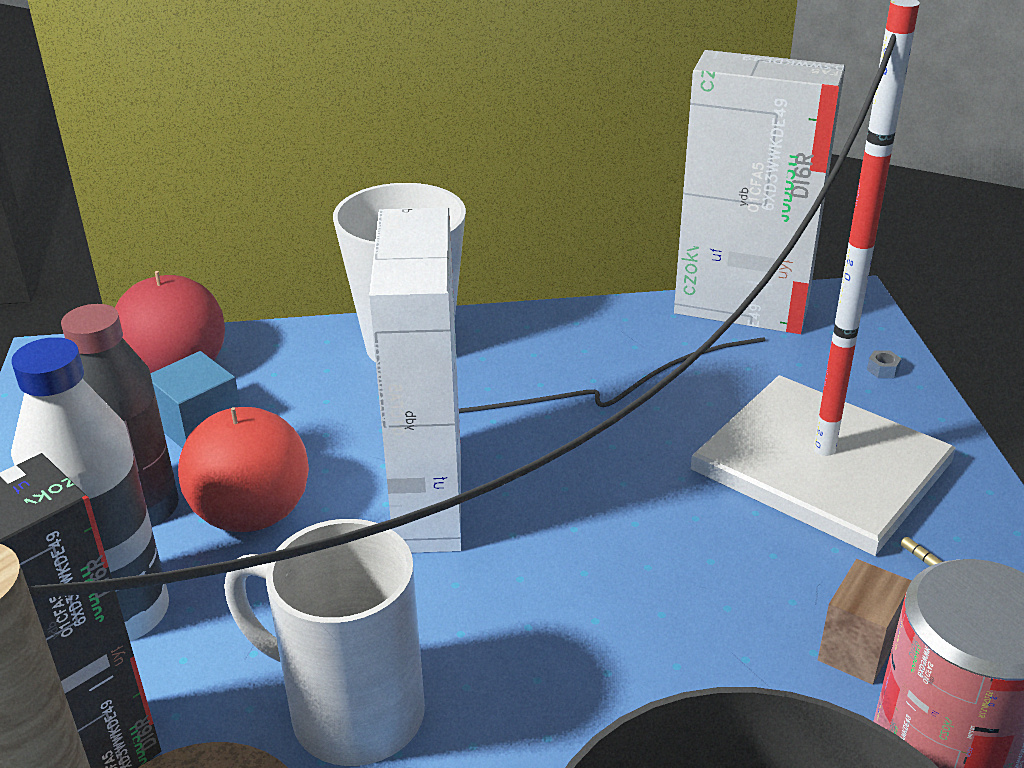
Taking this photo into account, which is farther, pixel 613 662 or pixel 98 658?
pixel 613 662

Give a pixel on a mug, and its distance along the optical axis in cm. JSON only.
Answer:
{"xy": [346, 658], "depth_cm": 53.7}

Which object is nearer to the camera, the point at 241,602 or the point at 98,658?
the point at 98,658

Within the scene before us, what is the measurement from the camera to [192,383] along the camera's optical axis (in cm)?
76.6

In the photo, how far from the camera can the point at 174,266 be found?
3.908ft

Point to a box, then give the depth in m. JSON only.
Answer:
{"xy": [418, 372], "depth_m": 0.624}

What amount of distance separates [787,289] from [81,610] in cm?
53.8

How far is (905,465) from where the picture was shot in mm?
734

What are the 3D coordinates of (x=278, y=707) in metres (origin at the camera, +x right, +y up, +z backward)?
(-0.118, -0.163, -0.610)

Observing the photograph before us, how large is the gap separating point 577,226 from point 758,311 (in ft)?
1.225

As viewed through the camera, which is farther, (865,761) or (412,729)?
(412,729)

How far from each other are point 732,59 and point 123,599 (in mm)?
510

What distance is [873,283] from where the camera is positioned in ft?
3.065

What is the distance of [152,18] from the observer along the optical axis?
1049mm

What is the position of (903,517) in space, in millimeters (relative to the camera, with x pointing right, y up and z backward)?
(230, -78, -710)

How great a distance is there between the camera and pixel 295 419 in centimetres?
80.3

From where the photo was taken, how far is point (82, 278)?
258.2 cm

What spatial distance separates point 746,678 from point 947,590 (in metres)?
0.149

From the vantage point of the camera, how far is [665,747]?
19.95 inches
